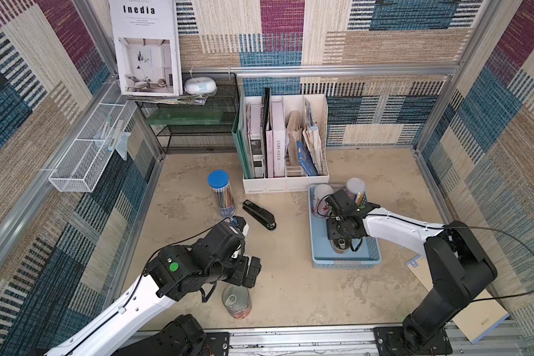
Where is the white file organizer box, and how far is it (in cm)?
(286, 138), 95.7 cm
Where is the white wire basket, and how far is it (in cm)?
(95, 145), 76.6 cm
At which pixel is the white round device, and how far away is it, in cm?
(197, 85), 87.4 cm
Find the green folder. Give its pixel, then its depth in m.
(240, 129), 0.849 m
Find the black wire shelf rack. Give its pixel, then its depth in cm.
(198, 124), 94.2 cm
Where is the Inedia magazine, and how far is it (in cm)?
(149, 61), 79.8 cm
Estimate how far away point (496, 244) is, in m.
0.84
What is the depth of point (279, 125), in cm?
94.0
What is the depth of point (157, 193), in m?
1.09
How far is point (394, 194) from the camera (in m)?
1.08
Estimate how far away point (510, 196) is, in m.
0.78
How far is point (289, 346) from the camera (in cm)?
76.4
